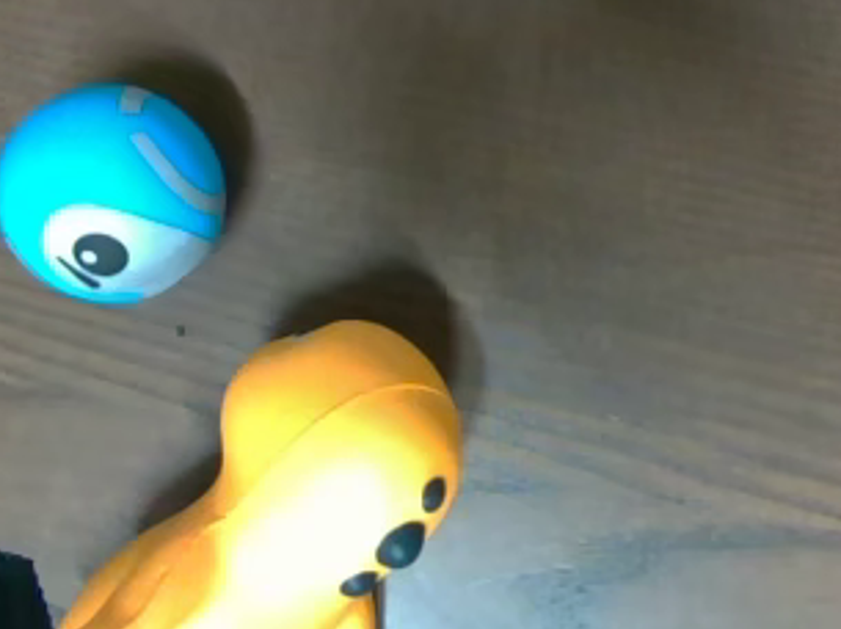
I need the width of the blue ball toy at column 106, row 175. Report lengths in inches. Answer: 2.2 inches.
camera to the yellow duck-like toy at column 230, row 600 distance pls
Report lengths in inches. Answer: 8.3 inches.
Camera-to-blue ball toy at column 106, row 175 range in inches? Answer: 8.6 inches.
